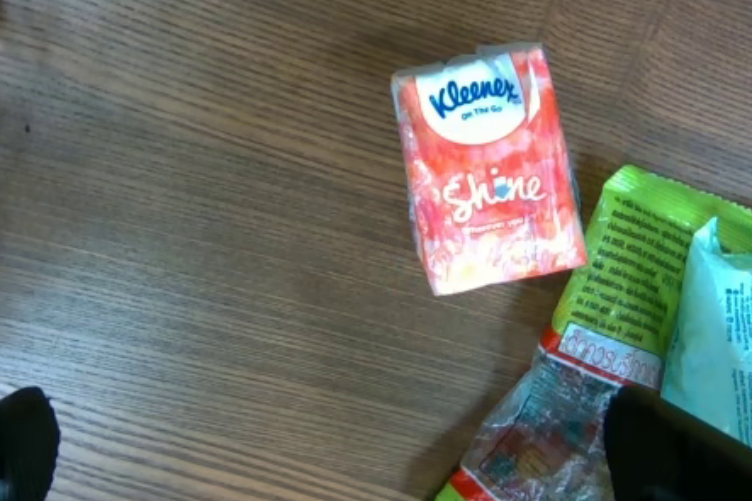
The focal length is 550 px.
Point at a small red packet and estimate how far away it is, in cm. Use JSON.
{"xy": [493, 204], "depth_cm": 17.7}
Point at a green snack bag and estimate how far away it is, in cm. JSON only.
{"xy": [530, 478], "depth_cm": 21.4}
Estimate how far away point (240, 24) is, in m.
0.196
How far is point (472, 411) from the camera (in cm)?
23.2
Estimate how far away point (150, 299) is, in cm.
21.9
